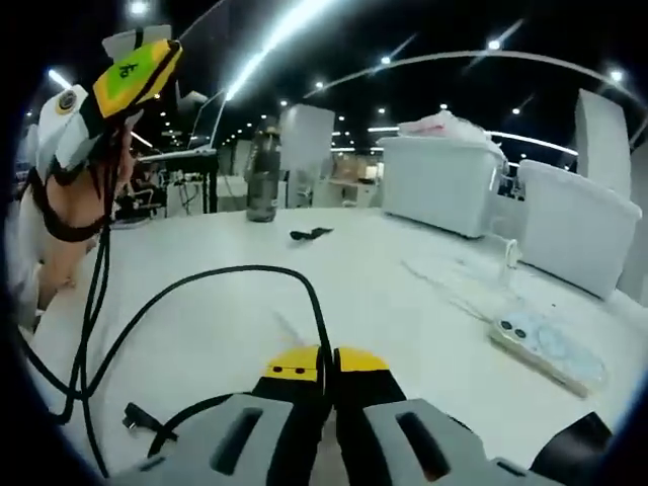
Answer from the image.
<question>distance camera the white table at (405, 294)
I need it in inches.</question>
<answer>8.8 in, roughly.</answer>
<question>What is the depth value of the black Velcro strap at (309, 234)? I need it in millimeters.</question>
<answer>The depth is 376 mm.</answer>
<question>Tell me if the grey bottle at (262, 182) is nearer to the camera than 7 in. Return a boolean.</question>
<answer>false</answer>
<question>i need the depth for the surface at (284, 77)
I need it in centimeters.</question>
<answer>Around 318.7 cm.</answer>
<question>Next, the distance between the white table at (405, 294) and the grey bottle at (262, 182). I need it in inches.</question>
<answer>I'd say 14.5 in.</answer>
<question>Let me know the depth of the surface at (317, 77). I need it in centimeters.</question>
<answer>The surface at (317, 77) sits about 321.9 cm away.</answer>
